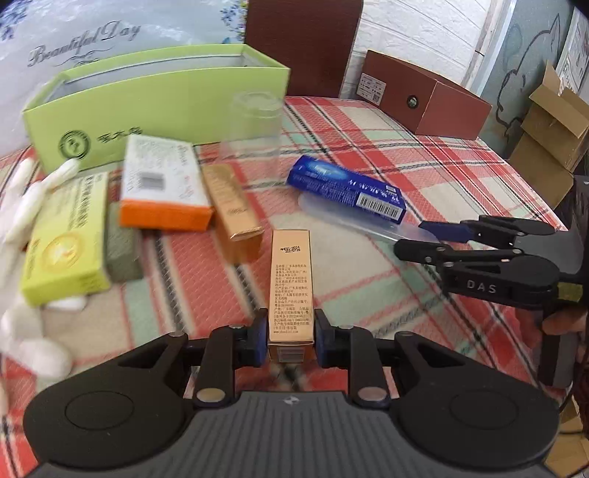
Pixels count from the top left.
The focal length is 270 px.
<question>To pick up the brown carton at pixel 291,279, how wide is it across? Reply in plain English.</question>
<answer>To fit around the brown carton at pixel 291,279, the fingers should spread 0.9 inches.</answer>
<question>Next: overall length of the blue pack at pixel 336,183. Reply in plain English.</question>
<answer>The longest visible dimension of the blue pack at pixel 336,183 is 4.3 inches.</answer>
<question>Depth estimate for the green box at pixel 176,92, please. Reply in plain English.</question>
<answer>The distance from the camera to the green box at pixel 176,92 is 8.4 inches.</answer>
